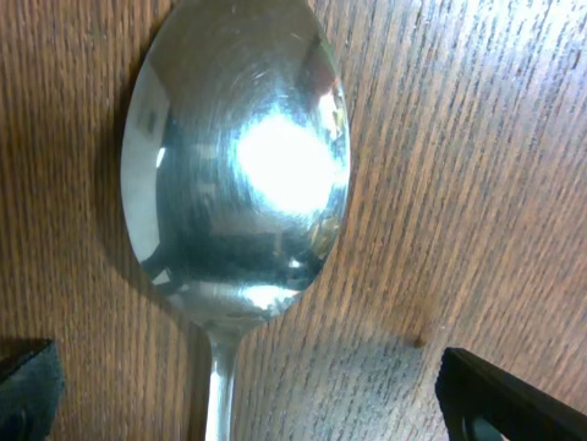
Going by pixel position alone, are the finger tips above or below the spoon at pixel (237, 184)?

below

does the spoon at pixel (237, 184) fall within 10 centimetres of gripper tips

yes

